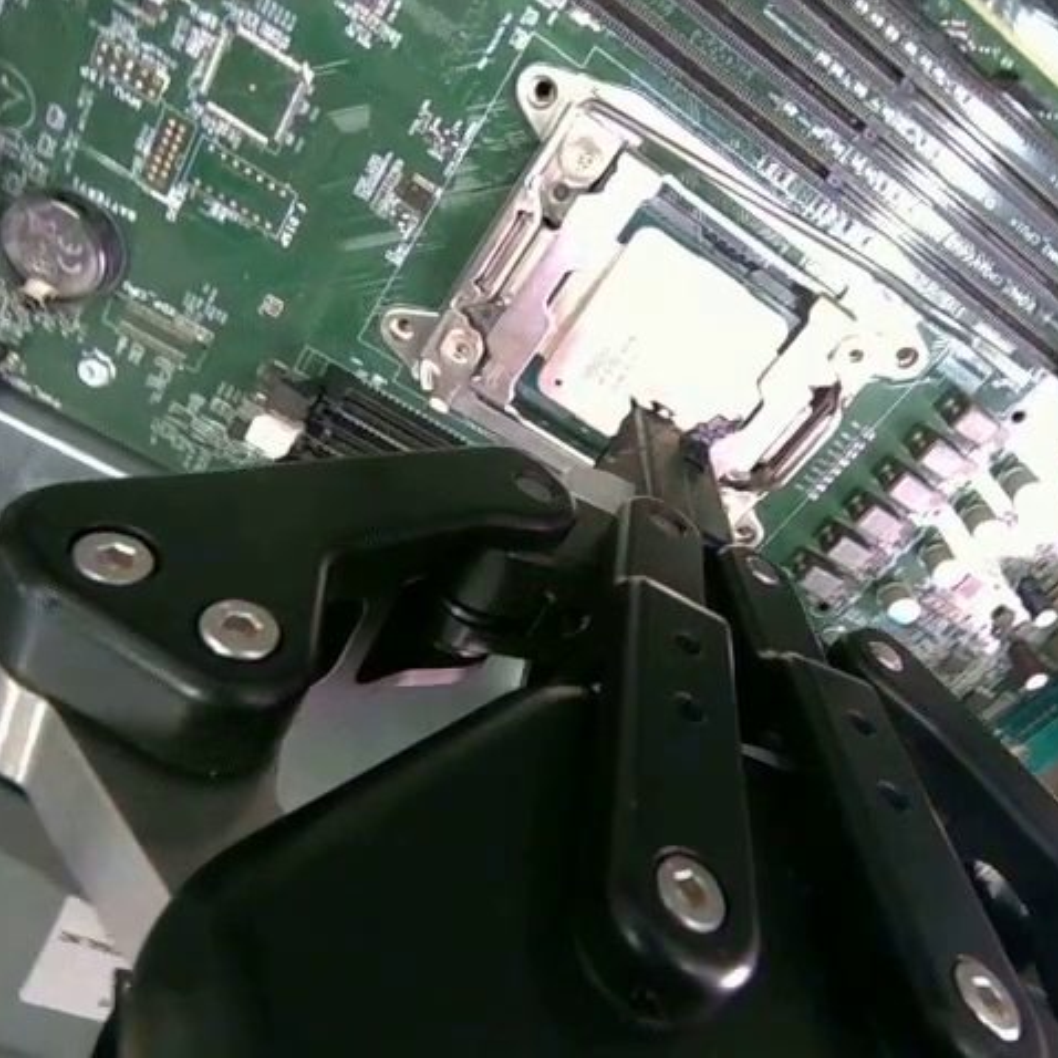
Edge to edge, the round coin battery near [65, 244] spans 23 millimetres.
A straight line from the green circuit board near [153, 328] to the round coin battery near [65, 244] would be 23 millimetres long.
From the viewpoint of this photo, the round coin battery near [65, 244] is 173 millimetres away.
